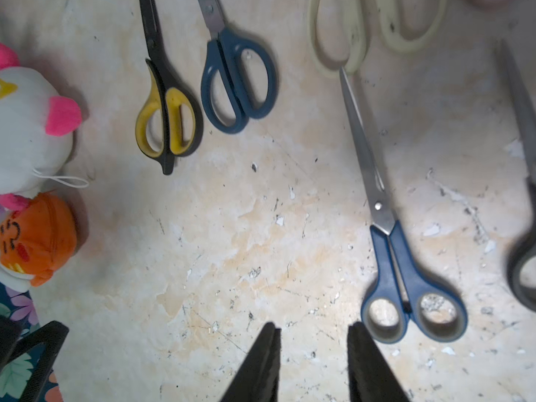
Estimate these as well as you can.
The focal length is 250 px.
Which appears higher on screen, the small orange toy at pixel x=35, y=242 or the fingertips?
The small orange toy at pixel x=35, y=242

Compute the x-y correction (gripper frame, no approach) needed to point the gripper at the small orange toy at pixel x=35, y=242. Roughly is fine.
Left by 29 centimetres, down by 8 centimetres

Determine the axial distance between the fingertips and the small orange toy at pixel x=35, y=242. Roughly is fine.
16 centimetres

